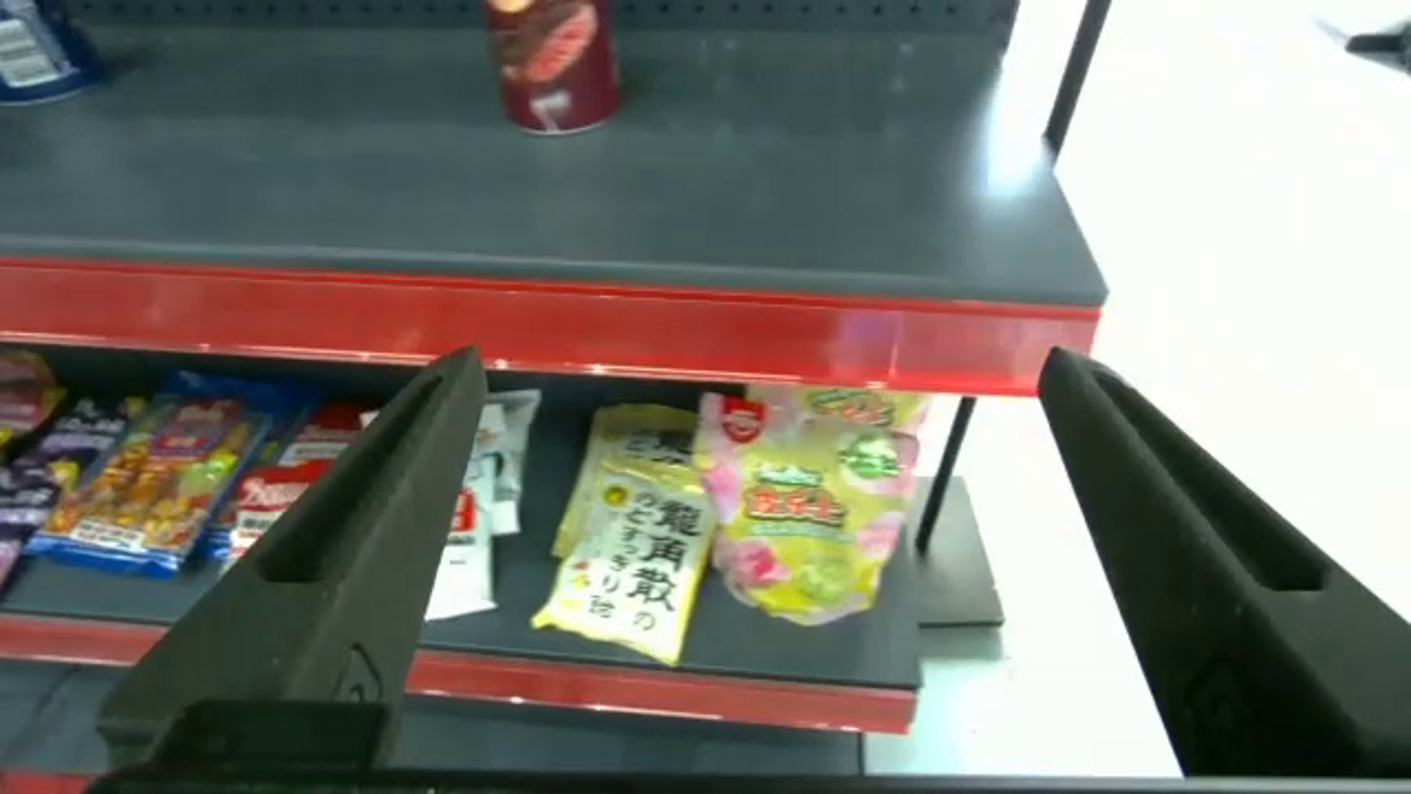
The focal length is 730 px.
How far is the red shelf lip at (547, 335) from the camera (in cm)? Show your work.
True span ≈ 4.0 cm
Edge pixels: (546, 372), (550, 284)
Span in the image = √((550 − 546)² + (372 − 284)²) = 88 px
Distance from the camera = focal length × true span ÷ span in the image = 730 × 4.0 ÷ 88 = 33.2 cm
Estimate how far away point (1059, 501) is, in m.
1.36
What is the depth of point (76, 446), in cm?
79.9
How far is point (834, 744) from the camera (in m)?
0.97
